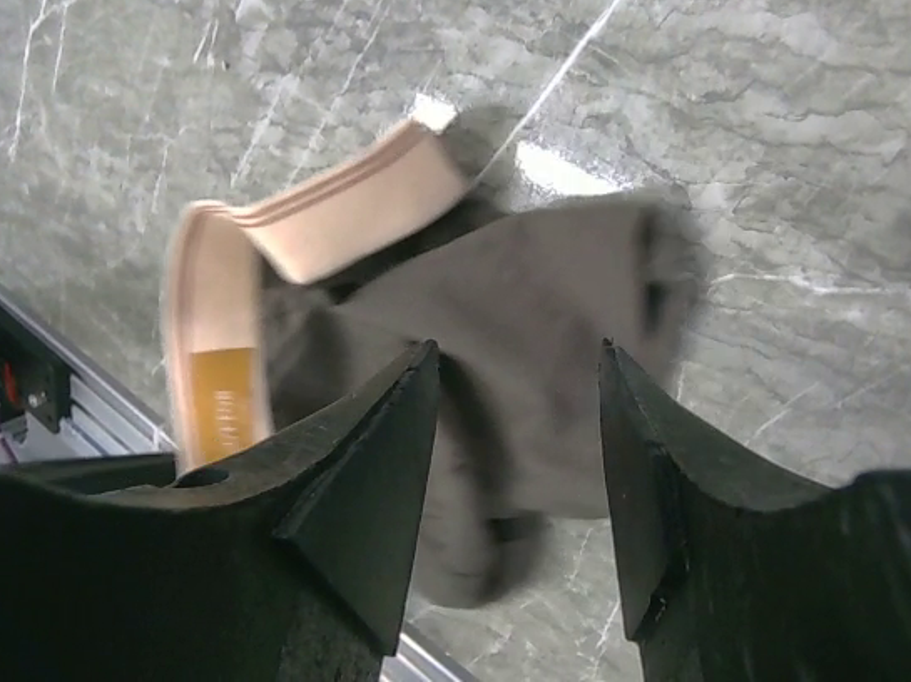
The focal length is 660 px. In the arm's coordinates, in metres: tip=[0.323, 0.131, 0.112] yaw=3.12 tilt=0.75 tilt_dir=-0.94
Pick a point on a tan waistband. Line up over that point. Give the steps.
Tan waistband: pixel (365, 204)
Where the gripper would land: (670, 254)
Offset right in the image ≈ -0.099 m
Offset up in the image ≈ 0.016 m
Image right, in the arm's axes = (cos(yaw), sin(yaw)) = (cos(3.12), sin(3.12)) = (-1.000, 0.022)
Image up, in the arm's axes = (-sin(yaw), cos(yaw)) = (-0.022, -1.000)
Move = offset right × image right + offset up × image up = -0.099 × (-1.000, 0.022) + 0.016 × (-0.022, -1.000) = (0.099, -0.018) m
New position = tip + move = (0.323, 0.131) + (0.099, -0.018) = (0.422, 0.113) m
Length of the move = √(0.099² + (-0.018)²) = 0.101 m
Lined up to begin with (within 0.02 m)? 0.101 ≥ 0.02, so no
